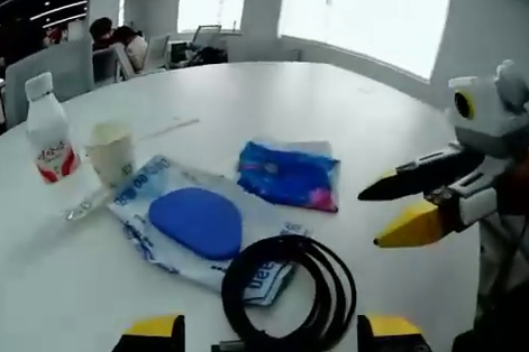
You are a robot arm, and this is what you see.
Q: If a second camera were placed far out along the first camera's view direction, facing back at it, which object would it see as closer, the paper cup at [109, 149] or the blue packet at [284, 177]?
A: the blue packet
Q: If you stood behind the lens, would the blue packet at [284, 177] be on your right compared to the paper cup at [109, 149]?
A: yes
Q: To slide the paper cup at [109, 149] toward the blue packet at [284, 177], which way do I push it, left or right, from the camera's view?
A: right
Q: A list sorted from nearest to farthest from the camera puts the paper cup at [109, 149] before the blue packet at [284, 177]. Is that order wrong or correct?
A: correct
